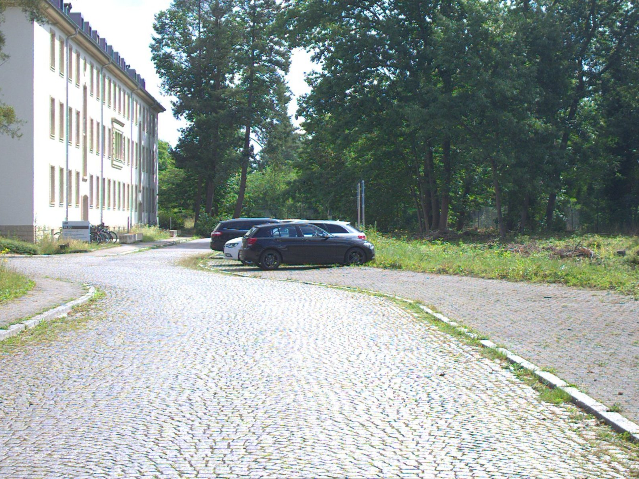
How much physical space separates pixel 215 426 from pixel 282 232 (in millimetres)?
32565

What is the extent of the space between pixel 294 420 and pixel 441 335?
8935mm

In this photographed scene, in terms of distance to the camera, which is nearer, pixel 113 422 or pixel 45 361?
pixel 113 422

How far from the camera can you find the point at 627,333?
19.0m

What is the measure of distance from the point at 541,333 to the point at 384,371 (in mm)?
5695

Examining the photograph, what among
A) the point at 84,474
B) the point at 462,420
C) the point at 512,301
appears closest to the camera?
the point at 84,474

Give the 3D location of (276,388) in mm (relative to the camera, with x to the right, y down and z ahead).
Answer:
(-392, 1340, 12397)

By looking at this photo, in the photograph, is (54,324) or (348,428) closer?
(348,428)

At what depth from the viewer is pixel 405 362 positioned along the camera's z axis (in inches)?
605

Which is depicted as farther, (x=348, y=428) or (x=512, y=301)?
(x=512, y=301)

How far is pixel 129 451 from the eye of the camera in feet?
29.9

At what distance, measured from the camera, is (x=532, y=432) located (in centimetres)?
1043

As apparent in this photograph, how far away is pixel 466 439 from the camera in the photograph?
9.90m

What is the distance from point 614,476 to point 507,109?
71.4m

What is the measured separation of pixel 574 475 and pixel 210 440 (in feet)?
8.32

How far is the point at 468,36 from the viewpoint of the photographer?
3094 inches

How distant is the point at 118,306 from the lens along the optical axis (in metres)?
24.5

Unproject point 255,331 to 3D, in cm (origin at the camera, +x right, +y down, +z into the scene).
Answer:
(-86, 123, 1847)

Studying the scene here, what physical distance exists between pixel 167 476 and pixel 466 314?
1540cm

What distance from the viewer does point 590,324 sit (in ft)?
67.6

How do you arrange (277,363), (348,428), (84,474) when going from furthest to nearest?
(277,363), (348,428), (84,474)

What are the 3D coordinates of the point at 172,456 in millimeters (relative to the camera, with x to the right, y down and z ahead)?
(-959, 1411, 8940)

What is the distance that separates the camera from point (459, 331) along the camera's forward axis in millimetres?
19585
